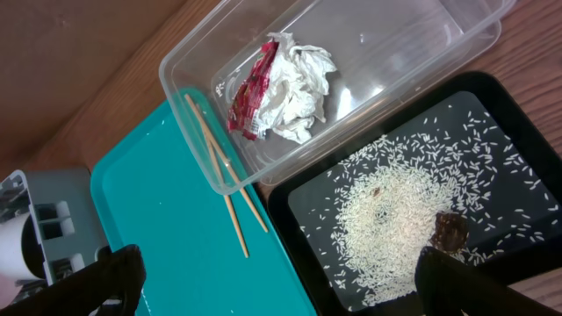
the rice at (385, 219) offset from gripper (L/R) ... 12.2 centimetres right
end-effector offset to the crumpled wrapper at (281, 83) ... 0.2 centimetres right, then 0.9 centimetres up, then 27.1 centimetres forward
remaining TCP advance to the rice at (385, 219) ... 19.7 centimetres
